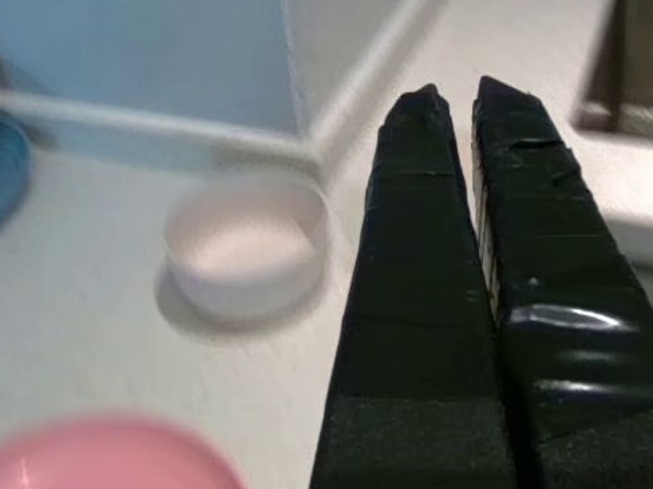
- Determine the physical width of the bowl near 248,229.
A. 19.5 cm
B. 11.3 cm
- B
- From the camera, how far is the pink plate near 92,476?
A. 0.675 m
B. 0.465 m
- B
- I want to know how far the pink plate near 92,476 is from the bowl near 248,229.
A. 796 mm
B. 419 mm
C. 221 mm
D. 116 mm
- C
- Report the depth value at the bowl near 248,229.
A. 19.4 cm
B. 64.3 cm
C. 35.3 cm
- B
